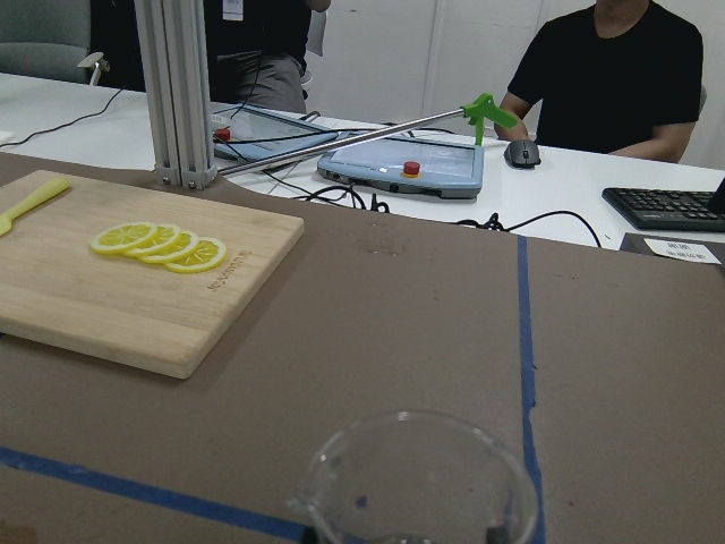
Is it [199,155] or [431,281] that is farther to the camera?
[199,155]

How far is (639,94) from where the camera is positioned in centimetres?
137.4

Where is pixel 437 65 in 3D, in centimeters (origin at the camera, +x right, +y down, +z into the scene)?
(32.8, -91.0, 232.3)

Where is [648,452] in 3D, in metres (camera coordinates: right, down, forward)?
(0.189, 0.121, 0.346)

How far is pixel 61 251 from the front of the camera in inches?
18.38

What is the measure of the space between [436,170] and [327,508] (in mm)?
775

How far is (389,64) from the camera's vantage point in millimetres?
2360

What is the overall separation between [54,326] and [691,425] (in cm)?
46.3

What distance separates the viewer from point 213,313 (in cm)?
40.8

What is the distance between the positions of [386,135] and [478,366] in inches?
27.51

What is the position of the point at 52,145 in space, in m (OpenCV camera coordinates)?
(-0.600, -0.240, 1.008)

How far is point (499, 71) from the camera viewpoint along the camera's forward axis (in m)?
2.287

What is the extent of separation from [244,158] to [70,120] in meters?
0.478

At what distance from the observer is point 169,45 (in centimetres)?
54.2

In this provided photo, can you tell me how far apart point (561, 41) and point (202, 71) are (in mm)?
1258

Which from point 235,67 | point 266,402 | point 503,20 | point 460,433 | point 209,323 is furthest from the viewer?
point 503,20

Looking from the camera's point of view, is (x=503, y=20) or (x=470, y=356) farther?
(x=503, y=20)

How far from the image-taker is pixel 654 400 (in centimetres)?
38.8

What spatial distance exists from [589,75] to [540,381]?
1.311 m

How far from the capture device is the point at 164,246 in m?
0.465

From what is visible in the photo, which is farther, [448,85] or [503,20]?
[448,85]

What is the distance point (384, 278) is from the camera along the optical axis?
0.501 meters

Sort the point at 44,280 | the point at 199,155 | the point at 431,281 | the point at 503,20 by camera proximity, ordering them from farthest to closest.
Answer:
the point at 503,20 → the point at 199,155 → the point at 431,281 → the point at 44,280
